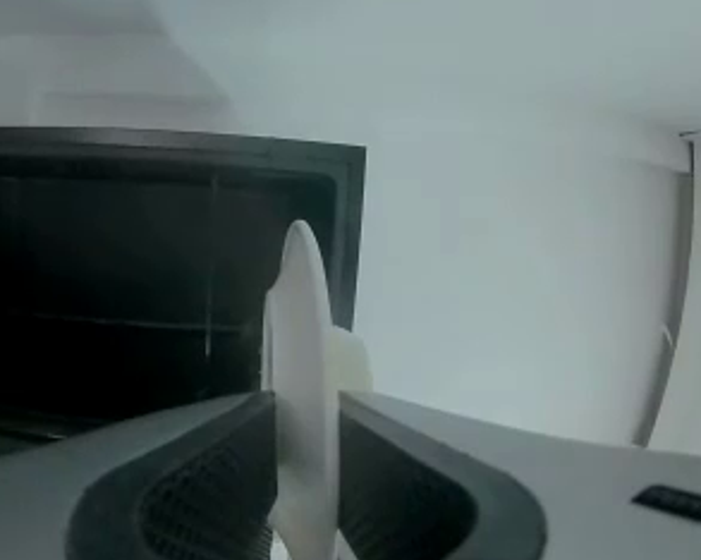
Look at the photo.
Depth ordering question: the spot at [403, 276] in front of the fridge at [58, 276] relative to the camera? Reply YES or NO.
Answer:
NO
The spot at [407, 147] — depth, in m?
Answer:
Close to 0.856 m.
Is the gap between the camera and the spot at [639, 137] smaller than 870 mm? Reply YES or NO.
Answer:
NO
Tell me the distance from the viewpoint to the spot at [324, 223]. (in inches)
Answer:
About 15.4 in from the camera.
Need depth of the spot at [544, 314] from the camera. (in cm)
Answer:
110.5 cm.
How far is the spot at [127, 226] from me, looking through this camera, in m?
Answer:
0.571 m, roughly.
